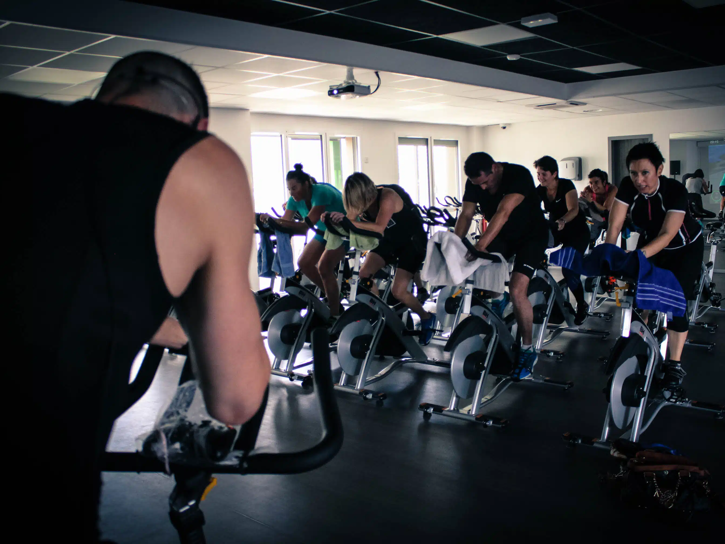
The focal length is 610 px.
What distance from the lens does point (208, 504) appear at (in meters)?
2.61

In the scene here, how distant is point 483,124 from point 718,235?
270 inches

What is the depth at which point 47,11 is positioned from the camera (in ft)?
14.2

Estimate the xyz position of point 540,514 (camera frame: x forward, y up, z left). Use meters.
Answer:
(2.39, -0.95, -0.70)

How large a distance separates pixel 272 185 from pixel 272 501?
8.68 m

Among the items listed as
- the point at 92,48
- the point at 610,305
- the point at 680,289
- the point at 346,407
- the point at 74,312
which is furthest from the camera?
the point at 610,305

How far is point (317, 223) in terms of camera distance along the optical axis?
5001mm

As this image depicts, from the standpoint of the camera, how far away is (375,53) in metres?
6.47

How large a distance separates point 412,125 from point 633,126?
168 inches

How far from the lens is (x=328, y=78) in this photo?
700cm

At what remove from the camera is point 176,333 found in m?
0.89

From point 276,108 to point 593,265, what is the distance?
24.5 ft

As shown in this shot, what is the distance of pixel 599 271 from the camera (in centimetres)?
296

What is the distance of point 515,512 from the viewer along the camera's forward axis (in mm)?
2419

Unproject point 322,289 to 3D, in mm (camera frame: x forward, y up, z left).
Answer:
(5234, -150, 335)

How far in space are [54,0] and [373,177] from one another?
26.7 ft

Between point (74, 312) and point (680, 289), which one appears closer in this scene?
point (74, 312)

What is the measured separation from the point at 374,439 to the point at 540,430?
0.89 meters

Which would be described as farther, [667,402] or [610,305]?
[610,305]

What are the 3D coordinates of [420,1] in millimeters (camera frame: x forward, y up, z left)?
(5012, 2211, -476)

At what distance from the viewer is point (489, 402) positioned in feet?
12.0

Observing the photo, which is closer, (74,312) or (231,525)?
(74,312)

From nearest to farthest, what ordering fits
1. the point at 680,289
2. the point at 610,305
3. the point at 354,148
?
the point at 680,289 → the point at 610,305 → the point at 354,148
